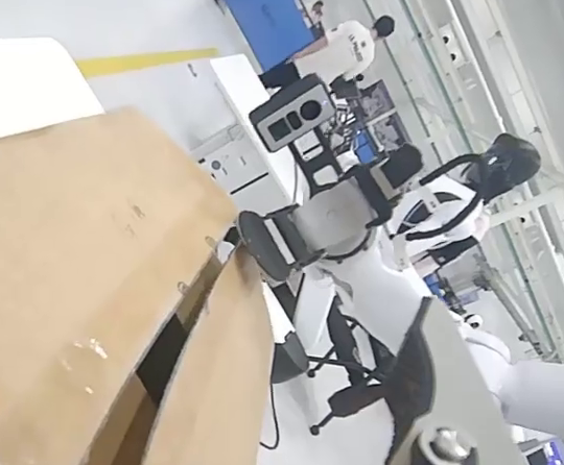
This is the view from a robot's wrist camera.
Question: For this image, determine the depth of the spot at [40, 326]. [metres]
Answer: 0.161 metres.

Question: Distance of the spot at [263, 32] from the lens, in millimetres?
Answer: 6094 millimetres.

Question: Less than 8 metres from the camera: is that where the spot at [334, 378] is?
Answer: Yes.

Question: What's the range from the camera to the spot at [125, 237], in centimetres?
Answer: 25.2 centimetres.

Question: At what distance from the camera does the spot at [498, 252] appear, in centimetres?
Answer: 620.3 centimetres.

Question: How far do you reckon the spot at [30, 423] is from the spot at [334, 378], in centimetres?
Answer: 338.5 centimetres.

